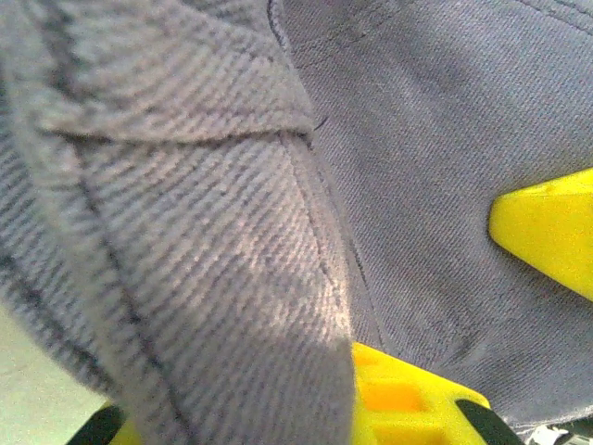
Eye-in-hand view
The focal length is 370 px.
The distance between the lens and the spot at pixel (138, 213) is 5.2 cm.
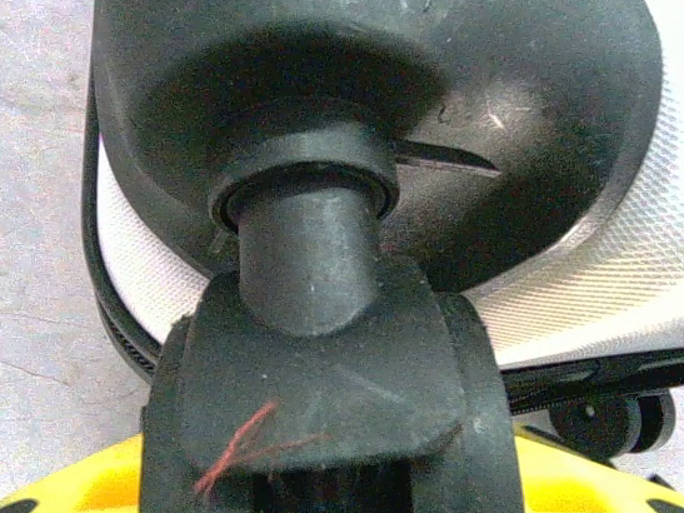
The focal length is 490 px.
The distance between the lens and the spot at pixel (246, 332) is 6.1 cm.
